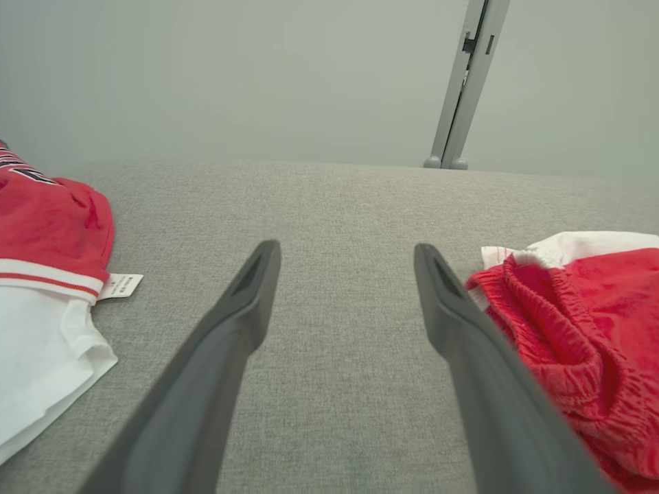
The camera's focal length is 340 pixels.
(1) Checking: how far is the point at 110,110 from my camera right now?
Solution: The point at 110,110 sits about 667 millimetres away.
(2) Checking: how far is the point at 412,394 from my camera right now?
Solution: The point at 412,394 sits about 184 millimetres away.
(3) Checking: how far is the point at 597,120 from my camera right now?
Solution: The point at 597,120 sits about 716 millimetres away.
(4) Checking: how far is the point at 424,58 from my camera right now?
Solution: The point at 424,58 sits about 637 millimetres away.
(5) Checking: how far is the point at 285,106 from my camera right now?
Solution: The point at 285,106 sits about 682 millimetres away.
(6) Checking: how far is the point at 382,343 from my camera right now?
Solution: The point at 382,343 sits about 207 millimetres away.
